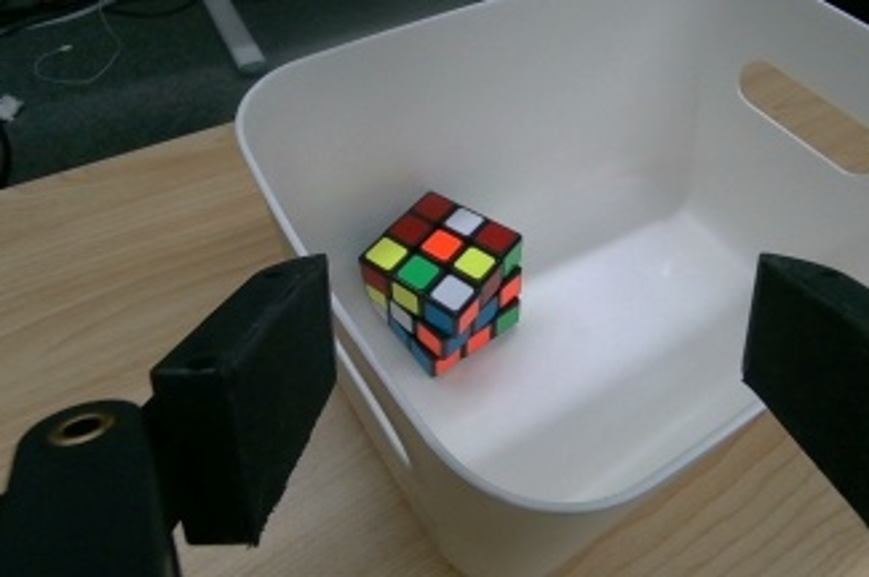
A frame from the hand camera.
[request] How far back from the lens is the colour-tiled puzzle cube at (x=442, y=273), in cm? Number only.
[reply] 26.1
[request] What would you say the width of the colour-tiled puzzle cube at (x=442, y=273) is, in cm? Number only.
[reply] 7.6
